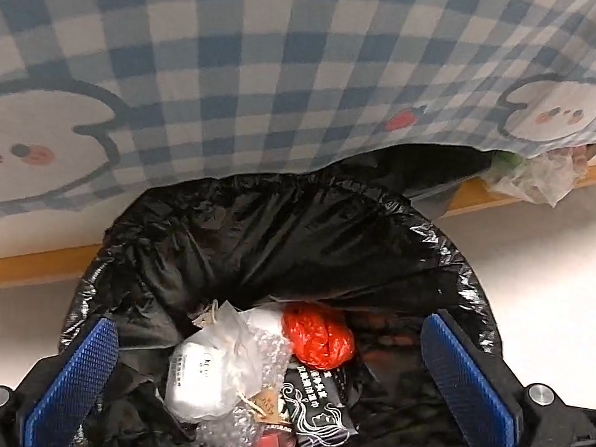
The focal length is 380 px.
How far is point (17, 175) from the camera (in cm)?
15.0
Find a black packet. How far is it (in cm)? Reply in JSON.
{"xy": [321, 412], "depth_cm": 34.2}
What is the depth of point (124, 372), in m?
0.23
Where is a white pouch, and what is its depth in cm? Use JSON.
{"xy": [209, 366], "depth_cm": 33.5}
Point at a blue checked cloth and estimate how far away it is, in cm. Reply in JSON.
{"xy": [271, 45], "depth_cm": 12.1}
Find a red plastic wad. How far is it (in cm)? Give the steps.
Pixel: (319, 335)
Endpoints: (291, 347), (342, 322)
Apparent size = √((342 - 291)² + (347 - 322)²) = 57 px
Physical size ≈ 5.8 cm
Depth = focal length · physical size / apparent size = 380 · 5.8 / 57 = 38.7 cm
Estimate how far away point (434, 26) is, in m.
0.12
